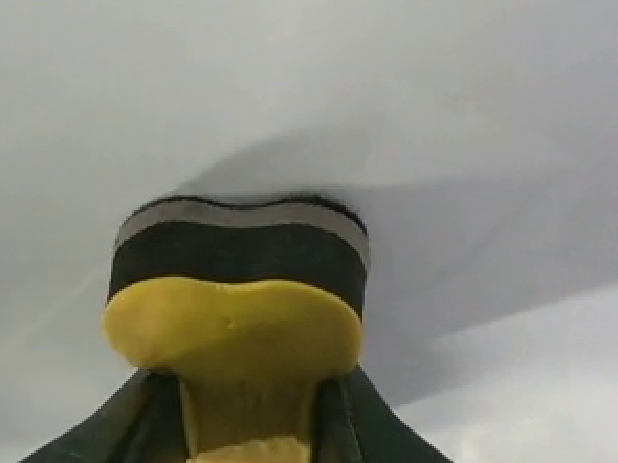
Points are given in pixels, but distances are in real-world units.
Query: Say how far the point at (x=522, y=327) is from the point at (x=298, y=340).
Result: 4.6 centimetres.
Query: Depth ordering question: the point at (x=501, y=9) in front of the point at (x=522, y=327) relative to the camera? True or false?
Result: True.
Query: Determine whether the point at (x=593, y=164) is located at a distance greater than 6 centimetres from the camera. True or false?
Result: True.
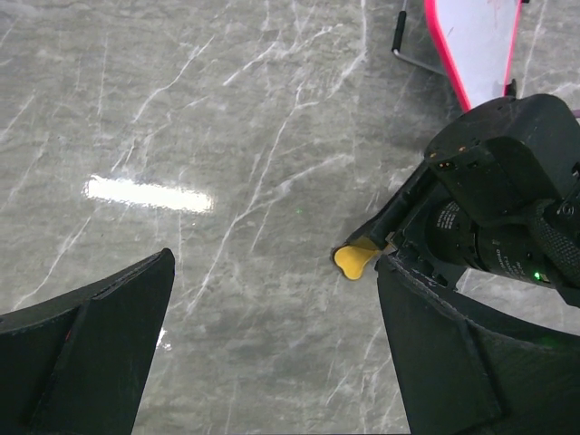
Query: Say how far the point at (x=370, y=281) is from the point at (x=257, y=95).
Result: 24.6 centimetres.
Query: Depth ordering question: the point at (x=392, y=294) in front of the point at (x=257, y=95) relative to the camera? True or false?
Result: True.
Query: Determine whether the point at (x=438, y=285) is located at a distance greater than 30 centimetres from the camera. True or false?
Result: False.
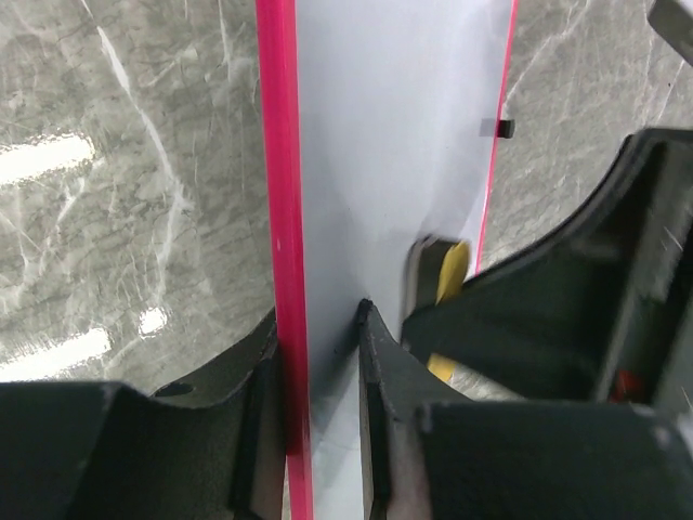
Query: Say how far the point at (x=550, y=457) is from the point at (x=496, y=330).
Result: 14.5 centimetres.
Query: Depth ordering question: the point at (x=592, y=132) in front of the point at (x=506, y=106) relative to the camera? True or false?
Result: False.
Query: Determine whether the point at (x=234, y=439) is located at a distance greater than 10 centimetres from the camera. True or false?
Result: False.
